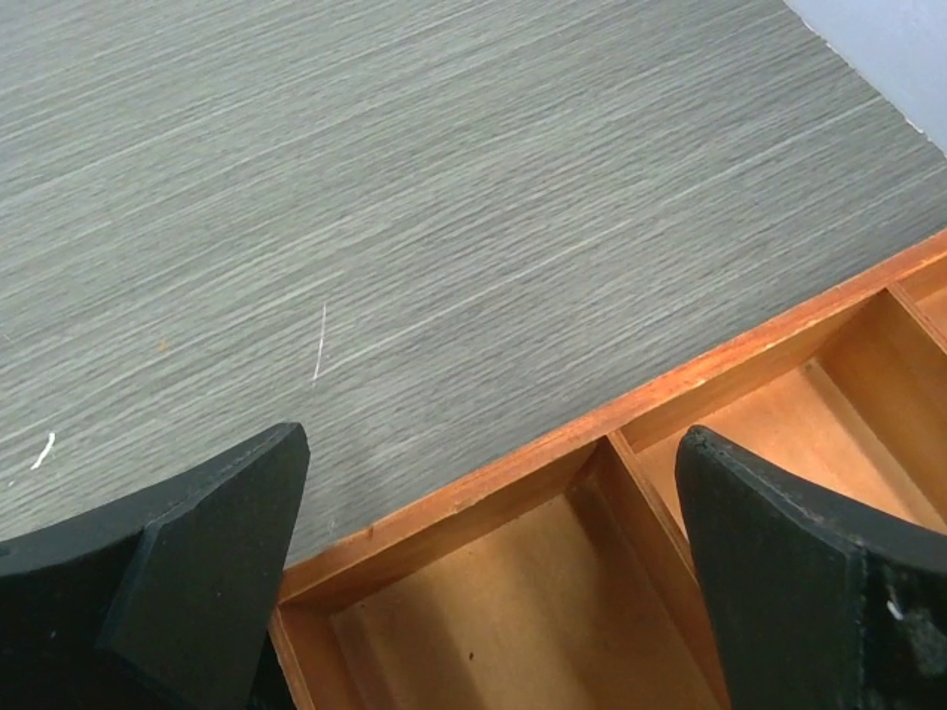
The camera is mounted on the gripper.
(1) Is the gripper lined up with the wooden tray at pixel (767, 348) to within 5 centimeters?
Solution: No
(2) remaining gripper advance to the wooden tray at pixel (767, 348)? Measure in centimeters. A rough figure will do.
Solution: The wooden tray at pixel (767, 348): 2 centimeters.
